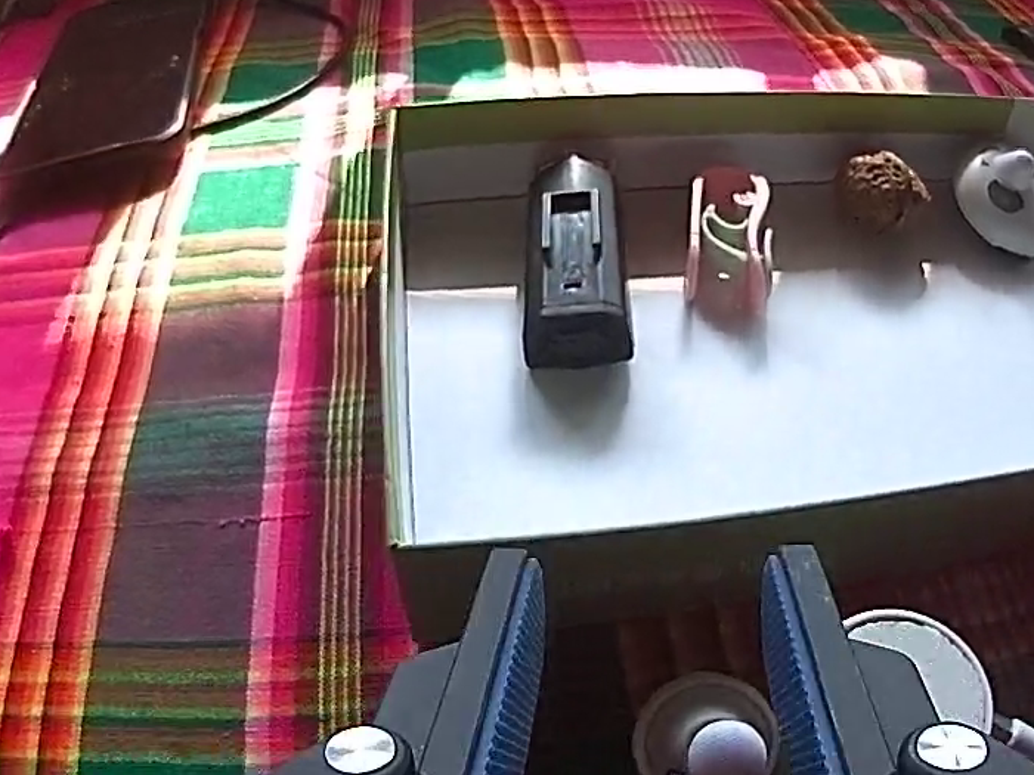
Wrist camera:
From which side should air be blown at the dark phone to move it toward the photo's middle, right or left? Left
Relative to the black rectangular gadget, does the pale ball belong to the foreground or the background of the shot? The foreground
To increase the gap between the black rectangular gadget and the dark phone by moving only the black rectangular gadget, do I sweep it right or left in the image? Right
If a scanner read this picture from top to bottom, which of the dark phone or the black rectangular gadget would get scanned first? The dark phone
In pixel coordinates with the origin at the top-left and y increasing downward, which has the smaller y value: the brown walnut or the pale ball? The brown walnut
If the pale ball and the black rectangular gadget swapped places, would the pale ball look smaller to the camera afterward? Yes
